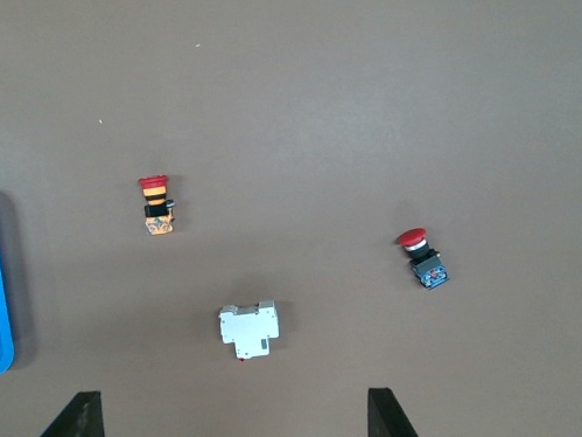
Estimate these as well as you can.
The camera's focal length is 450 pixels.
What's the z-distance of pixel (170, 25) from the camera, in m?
approximately 0.590 metres
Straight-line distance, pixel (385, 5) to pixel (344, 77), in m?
approximately 0.104 metres
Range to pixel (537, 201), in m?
approximately 0.629 metres
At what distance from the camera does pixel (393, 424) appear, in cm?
approximately 12.3 centimetres
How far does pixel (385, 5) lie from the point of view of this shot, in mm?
approximately 595 millimetres
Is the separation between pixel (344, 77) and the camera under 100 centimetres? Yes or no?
yes
